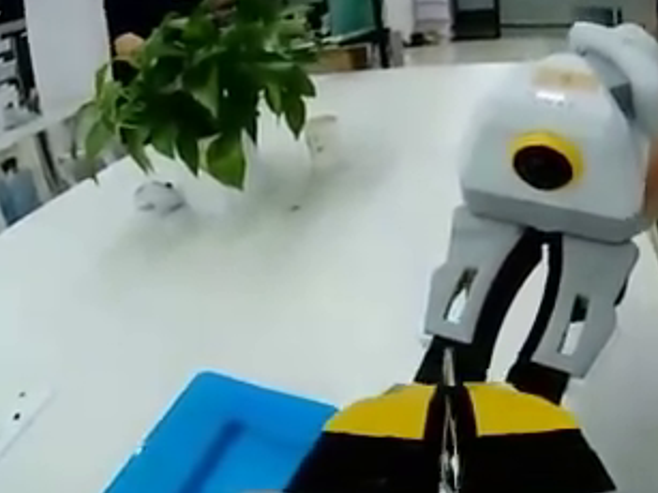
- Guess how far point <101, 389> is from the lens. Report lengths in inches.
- 15.9 in.
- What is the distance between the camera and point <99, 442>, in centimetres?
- Somewhere near 34.4 cm.
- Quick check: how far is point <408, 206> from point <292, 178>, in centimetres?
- Estimated: 25.6 cm.
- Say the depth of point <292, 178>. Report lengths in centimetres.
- Approximately 80.0 cm.
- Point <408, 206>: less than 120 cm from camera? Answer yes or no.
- yes
